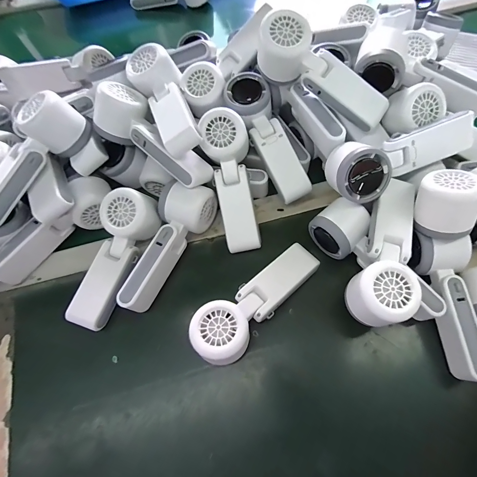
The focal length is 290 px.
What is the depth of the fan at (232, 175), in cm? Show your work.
Edge pixels: (219, 106), (237, 253)
True span: about 18.1 cm
Span in the image = sqrt((237 - 219)^2 + (253 - 106)^2) = 148 px
Depth = focal length * true span / span in the image = 290 * 18.1 / 148 = 35.5 cm
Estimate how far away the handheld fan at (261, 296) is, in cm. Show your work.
Edge pixels: (299, 243), (201, 357)
True span: about 16.7 cm
Span in the image = sqrt((299 - 201)^2 + (357 - 243)^2) = 150 px
Depth = focal length * true span / span in the image = 290 * 16.7 / 150 = 32.3 cm
